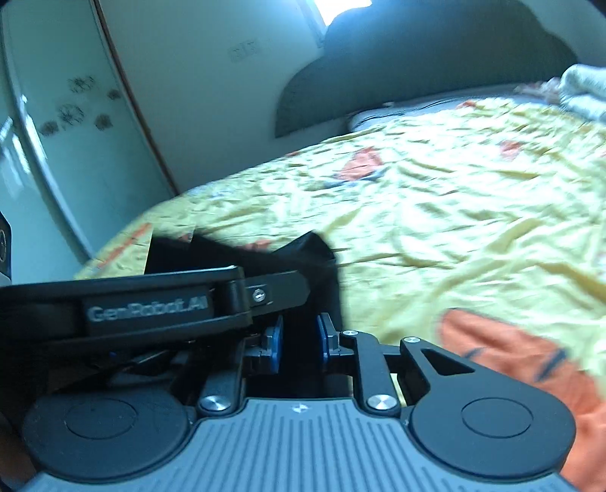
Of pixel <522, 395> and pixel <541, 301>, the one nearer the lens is pixel <522, 395>.
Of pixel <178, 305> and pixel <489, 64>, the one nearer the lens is pixel <178, 305>.
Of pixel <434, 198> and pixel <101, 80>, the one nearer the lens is pixel <434, 198>.
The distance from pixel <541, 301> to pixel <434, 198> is 7.1 inches.
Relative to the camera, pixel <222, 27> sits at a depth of 42.7 inches.
